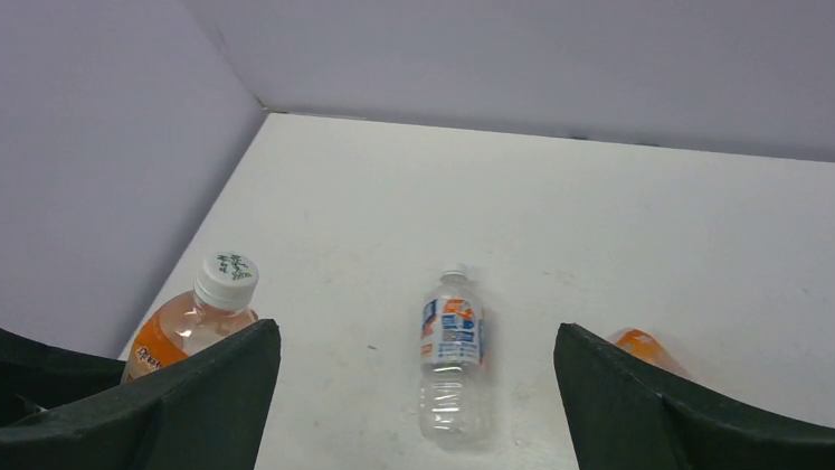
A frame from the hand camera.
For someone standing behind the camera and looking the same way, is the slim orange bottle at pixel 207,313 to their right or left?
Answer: left
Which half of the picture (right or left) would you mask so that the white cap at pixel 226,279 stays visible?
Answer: right
